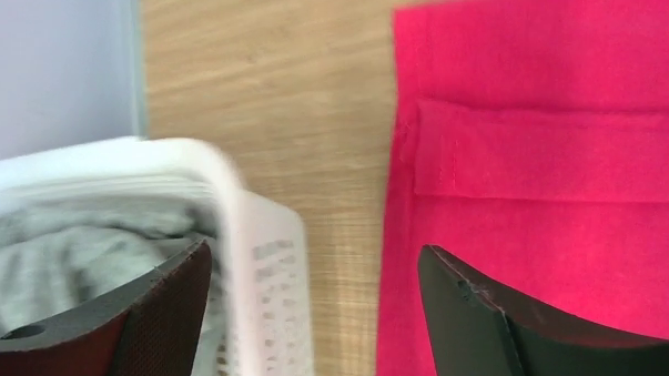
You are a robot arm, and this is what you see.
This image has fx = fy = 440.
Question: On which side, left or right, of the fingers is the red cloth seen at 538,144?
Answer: Right

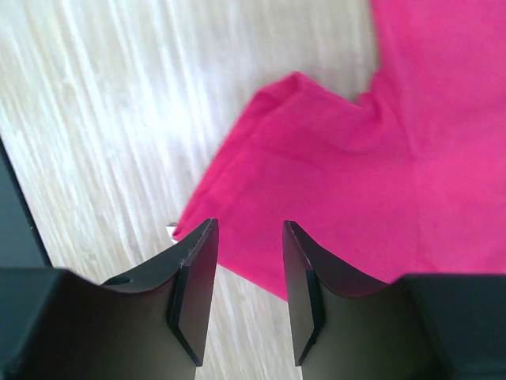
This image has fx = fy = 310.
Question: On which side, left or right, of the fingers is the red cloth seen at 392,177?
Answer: Right

